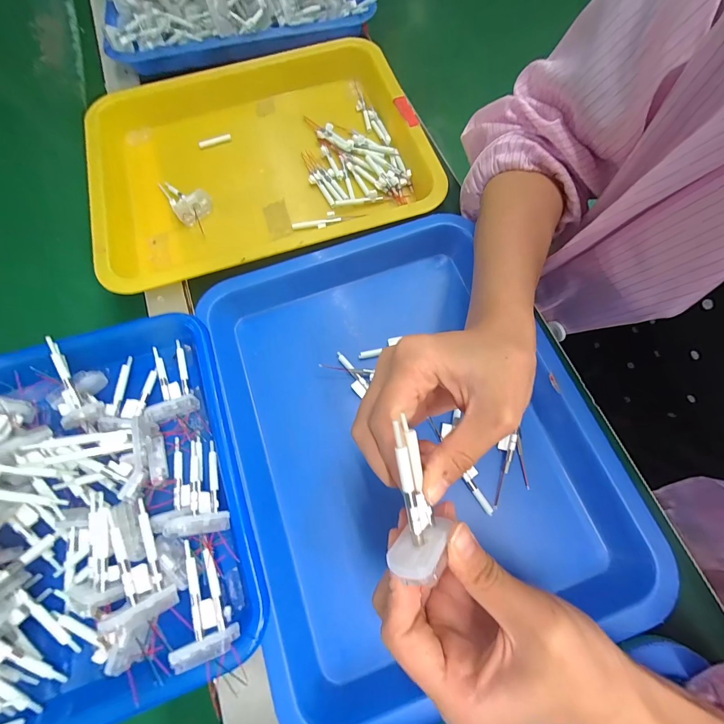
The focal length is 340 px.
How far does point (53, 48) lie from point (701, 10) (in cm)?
71.1

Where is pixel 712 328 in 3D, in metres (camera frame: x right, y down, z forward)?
(0.198, -0.019, 0.193)

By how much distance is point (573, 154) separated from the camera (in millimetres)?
240

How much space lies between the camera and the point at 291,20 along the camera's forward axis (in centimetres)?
40.4

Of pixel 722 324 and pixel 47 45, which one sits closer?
pixel 722 324

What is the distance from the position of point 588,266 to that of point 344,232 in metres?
0.198

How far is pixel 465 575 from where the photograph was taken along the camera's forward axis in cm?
15.1

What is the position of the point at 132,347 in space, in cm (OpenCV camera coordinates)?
(-19.0, -1.2, 28.3)

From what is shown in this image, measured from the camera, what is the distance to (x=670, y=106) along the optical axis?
0.180 meters

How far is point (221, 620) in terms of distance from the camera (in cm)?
20.5

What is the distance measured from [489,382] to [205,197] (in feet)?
1.095

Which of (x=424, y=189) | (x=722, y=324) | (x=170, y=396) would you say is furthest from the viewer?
(x=424, y=189)

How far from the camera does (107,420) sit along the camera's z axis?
0.802ft

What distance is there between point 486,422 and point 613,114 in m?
0.208

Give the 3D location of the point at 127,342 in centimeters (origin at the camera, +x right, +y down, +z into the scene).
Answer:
(-19.2, -1.6, 27.9)

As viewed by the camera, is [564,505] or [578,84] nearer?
[578,84]

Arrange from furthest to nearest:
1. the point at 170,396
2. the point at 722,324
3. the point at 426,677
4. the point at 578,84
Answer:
the point at 170,396
the point at 578,84
the point at 722,324
the point at 426,677

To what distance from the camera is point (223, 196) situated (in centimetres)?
37.0

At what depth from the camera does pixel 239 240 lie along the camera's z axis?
0.325 m

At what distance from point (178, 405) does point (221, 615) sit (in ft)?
0.470

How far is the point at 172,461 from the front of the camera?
0.253 metres

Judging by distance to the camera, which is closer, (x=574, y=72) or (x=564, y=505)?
(x=574, y=72)

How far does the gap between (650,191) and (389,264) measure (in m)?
0.189
